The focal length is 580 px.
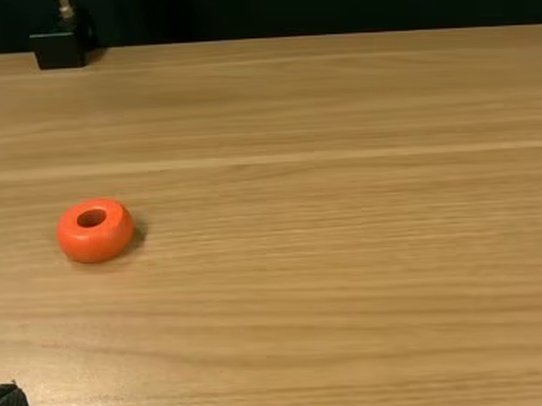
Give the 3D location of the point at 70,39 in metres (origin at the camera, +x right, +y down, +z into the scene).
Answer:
(-0.192, -0.158, 0.564)

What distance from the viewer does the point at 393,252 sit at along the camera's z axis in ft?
1.08

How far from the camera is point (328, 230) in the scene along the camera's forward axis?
1.145 ft

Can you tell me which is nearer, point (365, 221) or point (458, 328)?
point (458, 328)

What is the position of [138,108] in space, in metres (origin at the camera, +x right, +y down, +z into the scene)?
(-0.112, -0.080, 0.497)

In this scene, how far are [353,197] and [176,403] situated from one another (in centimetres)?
17.5

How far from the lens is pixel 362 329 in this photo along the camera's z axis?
11.25 inches

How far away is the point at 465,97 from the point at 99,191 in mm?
299

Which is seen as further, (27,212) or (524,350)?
(27,212)

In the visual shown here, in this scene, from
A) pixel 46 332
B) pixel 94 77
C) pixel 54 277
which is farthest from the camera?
pixel 94 77

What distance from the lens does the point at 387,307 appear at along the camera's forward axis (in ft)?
0.97

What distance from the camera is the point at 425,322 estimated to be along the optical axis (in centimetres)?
28.6

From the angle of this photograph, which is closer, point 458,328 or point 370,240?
point 458,328

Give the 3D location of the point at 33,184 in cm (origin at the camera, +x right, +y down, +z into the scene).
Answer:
(-16.8, -1.3, 41.7)

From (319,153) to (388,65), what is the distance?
0.16m

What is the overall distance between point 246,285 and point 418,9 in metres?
0.49

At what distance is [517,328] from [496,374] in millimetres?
32

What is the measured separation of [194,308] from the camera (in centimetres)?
30.7

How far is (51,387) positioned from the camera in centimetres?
27.5

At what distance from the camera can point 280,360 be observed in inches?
10.83

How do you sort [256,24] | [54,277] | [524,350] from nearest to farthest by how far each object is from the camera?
[524,350] → [54,277] → [256,24]

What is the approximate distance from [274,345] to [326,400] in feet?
0.13

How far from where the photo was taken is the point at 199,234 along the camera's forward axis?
357mm
